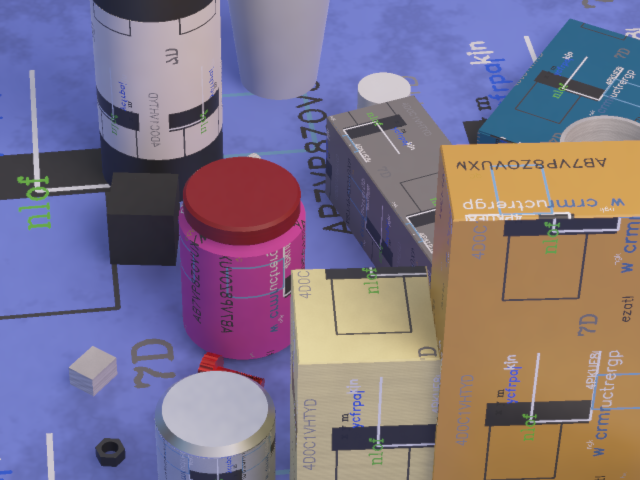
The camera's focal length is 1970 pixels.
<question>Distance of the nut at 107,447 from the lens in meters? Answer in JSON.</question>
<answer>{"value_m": 1.2}</answer>
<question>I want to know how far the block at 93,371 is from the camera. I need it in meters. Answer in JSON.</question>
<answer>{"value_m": 1.2}</answer>
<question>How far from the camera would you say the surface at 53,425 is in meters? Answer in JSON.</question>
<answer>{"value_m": 1.2}</answer>
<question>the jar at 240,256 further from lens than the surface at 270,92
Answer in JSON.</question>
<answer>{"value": false}</answer>
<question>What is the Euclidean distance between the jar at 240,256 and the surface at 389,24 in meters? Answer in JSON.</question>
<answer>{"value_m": 0.4}</answer>
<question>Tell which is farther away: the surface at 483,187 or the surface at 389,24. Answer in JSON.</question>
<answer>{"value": "surface at 389,24"}</answer>
